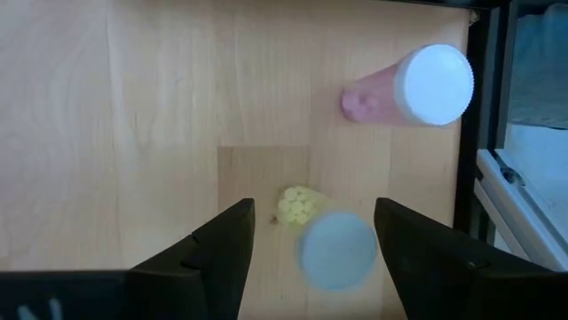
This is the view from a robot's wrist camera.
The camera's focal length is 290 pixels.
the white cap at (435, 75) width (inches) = 1.1
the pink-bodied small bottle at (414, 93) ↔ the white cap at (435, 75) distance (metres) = 0.009
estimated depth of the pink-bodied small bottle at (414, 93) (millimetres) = 92
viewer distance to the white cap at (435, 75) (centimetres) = 9.2
